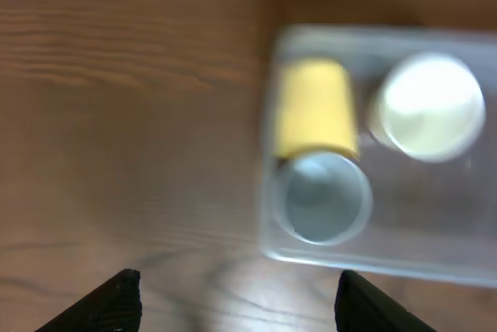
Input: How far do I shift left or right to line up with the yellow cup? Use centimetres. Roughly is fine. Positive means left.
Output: -7
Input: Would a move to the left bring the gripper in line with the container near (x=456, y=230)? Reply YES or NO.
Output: NO.
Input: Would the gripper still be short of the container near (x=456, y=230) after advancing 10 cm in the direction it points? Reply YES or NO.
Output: YES.
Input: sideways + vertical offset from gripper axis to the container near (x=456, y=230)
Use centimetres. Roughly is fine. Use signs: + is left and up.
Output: [-25, -14]
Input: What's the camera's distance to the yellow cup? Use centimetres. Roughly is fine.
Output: 28
